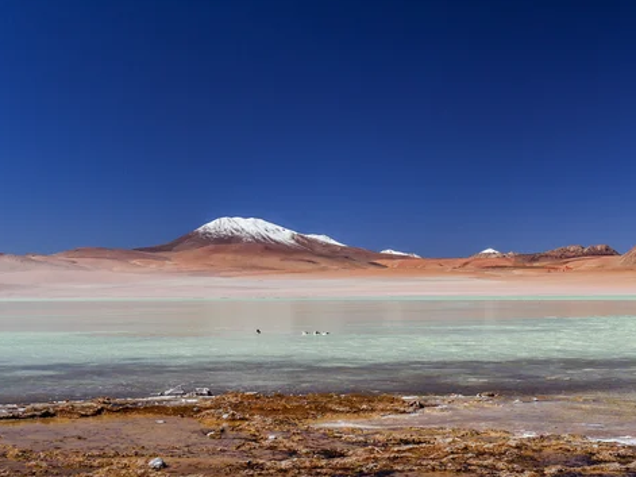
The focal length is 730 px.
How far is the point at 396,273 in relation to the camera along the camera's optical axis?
77.2m

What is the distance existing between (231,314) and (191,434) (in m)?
18.4

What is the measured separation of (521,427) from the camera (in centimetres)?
642

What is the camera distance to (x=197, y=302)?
35.8m

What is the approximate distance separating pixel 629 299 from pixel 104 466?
1436 inches

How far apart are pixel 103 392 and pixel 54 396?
0.55 m

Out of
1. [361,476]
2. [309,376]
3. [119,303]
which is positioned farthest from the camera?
[119,303]

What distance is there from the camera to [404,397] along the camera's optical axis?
26.1 feet

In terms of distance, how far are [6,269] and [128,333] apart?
58.1 metres

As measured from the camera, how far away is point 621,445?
5702 millimetres

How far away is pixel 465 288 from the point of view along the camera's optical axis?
2086 inches

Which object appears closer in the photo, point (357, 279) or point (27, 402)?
point (27, 402)

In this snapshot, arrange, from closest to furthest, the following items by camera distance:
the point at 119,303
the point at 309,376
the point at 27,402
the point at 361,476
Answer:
1. the point at 361,476
2. the point at 27,402
3. the point at 309,376
4. the point at 119,303

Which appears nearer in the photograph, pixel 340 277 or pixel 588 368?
pixel 588 368

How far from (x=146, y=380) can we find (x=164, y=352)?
10.6ft

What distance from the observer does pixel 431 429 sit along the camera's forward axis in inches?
250

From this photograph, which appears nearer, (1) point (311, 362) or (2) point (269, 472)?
(2) point (269, 472)

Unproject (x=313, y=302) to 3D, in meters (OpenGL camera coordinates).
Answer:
(-0.20, -3.06, -35.14)

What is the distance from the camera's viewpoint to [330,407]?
293 inches

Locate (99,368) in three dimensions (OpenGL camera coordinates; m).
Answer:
(-3.18, -1.88, -10.58)

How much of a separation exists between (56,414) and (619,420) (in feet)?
17.4

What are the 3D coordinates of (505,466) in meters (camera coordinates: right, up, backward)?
(1.31, -1.59, -5.10)

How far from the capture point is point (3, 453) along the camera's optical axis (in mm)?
5557
